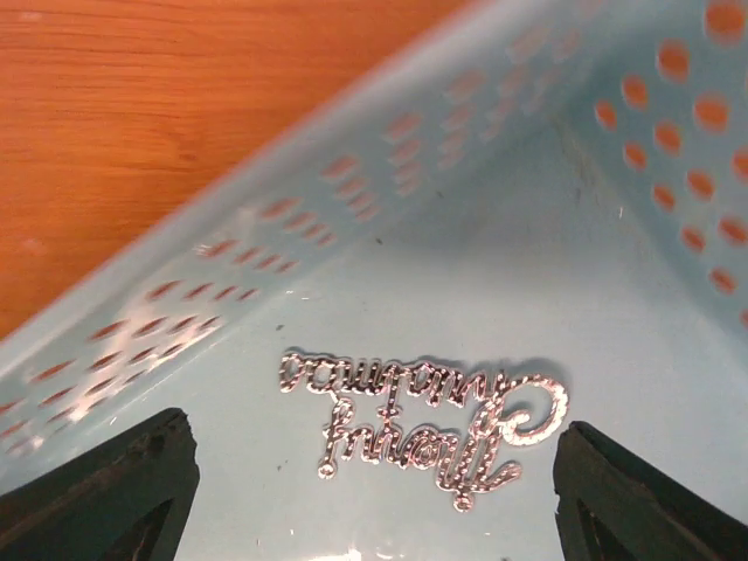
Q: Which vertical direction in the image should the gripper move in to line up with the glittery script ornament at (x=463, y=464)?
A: down
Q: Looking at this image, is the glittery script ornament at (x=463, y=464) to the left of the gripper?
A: nope
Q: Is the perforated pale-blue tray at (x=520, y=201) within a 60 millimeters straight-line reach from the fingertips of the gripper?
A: nope
